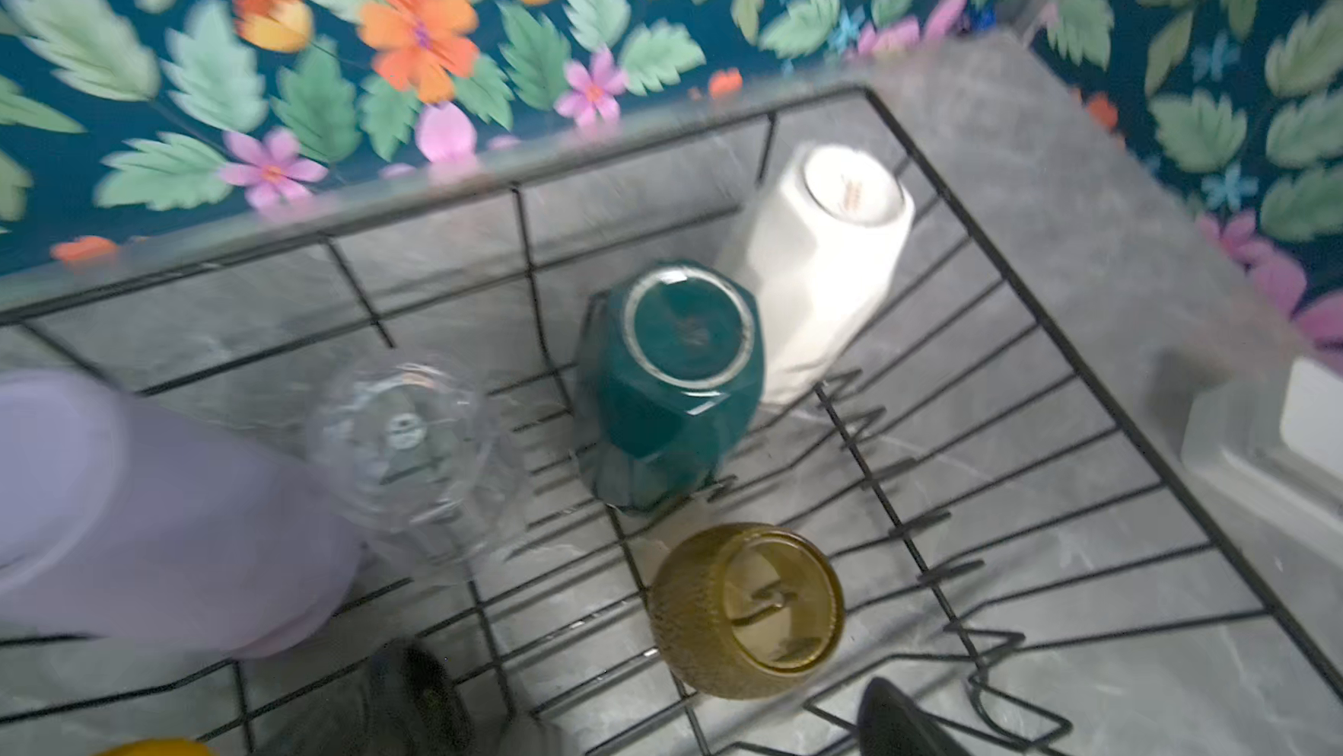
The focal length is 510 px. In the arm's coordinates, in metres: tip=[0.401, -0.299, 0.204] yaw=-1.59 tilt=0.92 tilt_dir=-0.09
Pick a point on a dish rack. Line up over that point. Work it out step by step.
Dish rack: pixel (1054, 597)
Going straight down, the gripper lands at: (581, 694)
Error right in the picture ≈ 0.280 m
Error up in the picture ≈ 0.044 m
Picture right, in the arm's axes = (cos(yaw), sin(yaw)) = (cos(-1.59), sin(-1.59)) = (-0.019, -1.000)
Picture up, in the arm's axes = (-sin(yaw), cos(yaw)) = (1.000, -0.019)
Move = error right × picture right + error up × picture up = 0.280 × (-0.019, -1.000) + 0.044 × (1.000, -0.019) = (0.039, -0.281) m
Target = tip + move = (0.401, -0.299) + (0.039, -0.281) = (0.440, -0.580) m
Distance to move = √(0.039² + (-0.281)²) = 0.284 m
Lined up already (within 0.02 m)? 0.284 ≥ 0.02, so no
